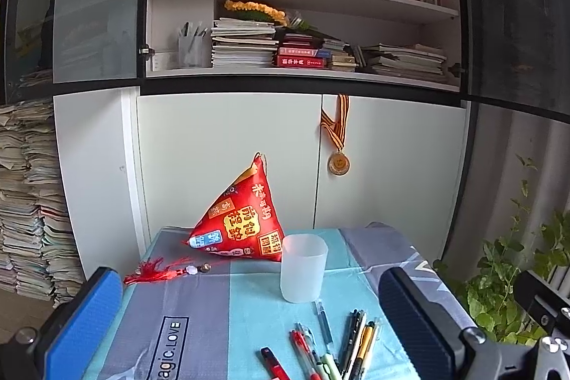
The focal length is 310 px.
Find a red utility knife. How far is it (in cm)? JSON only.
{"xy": [273, 364], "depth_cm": 34.1}
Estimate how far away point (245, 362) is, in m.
0.353
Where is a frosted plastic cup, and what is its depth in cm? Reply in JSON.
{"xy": [304, 265], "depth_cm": 44.3}
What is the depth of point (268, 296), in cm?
48.8
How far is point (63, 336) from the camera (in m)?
0.065
